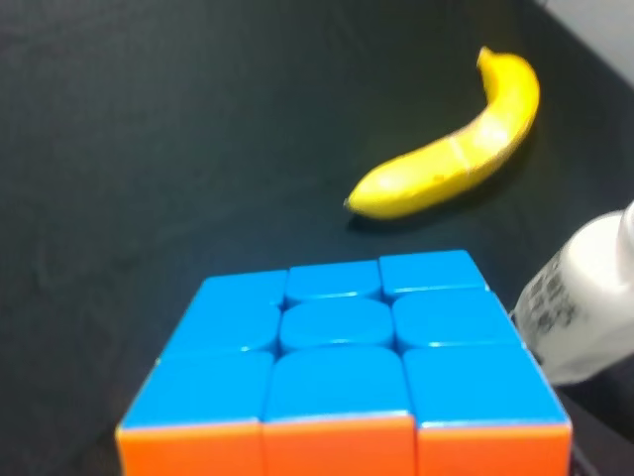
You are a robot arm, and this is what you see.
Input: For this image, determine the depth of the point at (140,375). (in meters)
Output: It's about 0.329 meters away.
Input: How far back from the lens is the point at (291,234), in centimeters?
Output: Close to 38.0 centimeters.
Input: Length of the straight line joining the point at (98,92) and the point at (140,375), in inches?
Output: Looks like 8.2 inches.
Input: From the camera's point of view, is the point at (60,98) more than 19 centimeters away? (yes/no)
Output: Yes.
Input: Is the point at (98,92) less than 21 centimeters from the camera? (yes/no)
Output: No.
